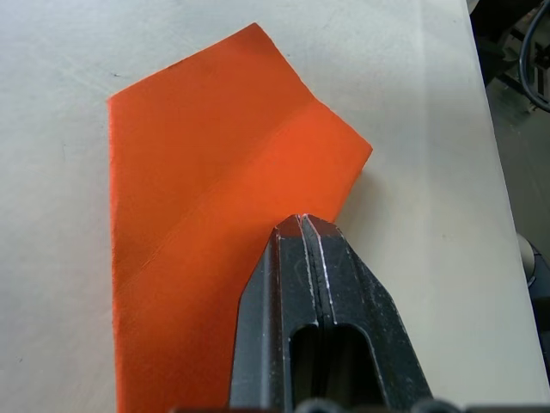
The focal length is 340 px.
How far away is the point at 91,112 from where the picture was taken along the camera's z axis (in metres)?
0.124

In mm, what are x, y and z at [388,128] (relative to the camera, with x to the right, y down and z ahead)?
(60, -41, 179)

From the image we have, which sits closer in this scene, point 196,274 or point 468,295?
point 196,274

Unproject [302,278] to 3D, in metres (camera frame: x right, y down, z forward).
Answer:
(0.005, 0.014, 0.065)

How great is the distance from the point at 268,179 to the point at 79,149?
6.5 cm

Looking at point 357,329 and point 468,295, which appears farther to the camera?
point 468,295

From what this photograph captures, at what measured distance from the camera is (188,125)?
110 millimetres

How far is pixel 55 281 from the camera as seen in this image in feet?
0.296

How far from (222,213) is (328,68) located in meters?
0.132

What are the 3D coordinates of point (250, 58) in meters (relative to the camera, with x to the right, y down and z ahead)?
(-0.010, -0.061, 0.141)

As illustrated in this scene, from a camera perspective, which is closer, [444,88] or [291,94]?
[291,94]

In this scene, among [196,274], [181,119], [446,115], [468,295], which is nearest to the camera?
[196,274]

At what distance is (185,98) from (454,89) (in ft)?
0.616

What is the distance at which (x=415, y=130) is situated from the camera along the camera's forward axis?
0.613ft

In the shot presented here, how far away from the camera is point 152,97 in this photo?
0.380 feet

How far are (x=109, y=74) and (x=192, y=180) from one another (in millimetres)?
75

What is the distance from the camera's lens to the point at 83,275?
92mm

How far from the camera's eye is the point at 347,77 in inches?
7.58

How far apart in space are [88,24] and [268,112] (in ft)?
0.323

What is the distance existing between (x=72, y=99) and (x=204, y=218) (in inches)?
3.09

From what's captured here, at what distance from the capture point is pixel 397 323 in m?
0.062

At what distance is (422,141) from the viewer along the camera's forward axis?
7.24 inches

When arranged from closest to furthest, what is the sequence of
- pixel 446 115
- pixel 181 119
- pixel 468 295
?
pixel 181 119 → pixel 468 295 → pixel 446 115
